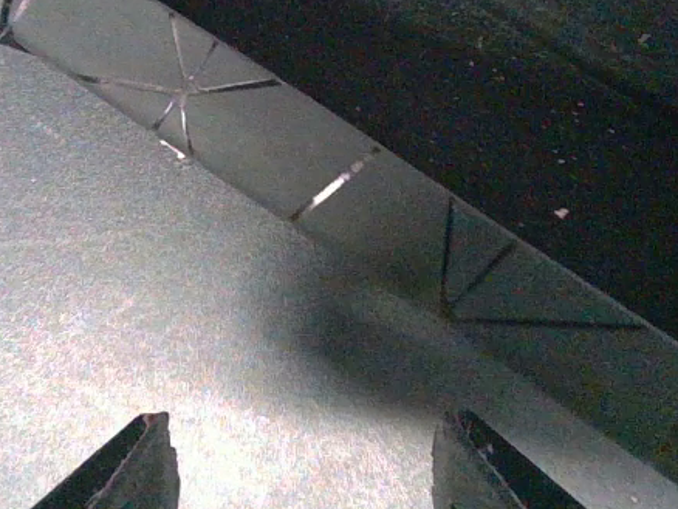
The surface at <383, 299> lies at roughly 0.12 m from the camera.
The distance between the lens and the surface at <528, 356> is 0.09 m.
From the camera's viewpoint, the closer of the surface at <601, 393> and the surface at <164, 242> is the surface at <601, 393>.
